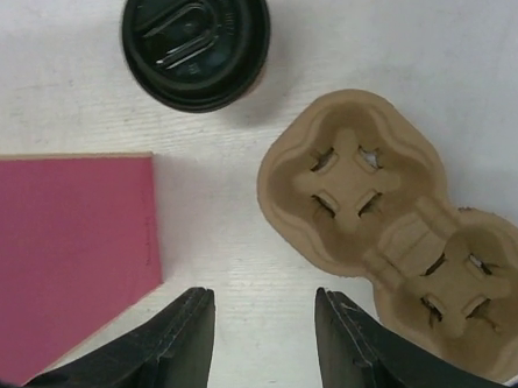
[request] If the photo were rotated 180 degrees, would the two-slot cardboard carrier @ x=406, y=242 be to the right or left of the black lid @ x=196, y=29?
[reply] Left.
[request] If the aim is to nudge the two-slot cardboard carrier @ x=406, y=242 so it ends up nearer the black lid @ x=196, y=29, should the gripper contact the two-slot cardboard carrier @ x=406, y=242 on its right or left side from the camera's perspective?
[reply] Right.
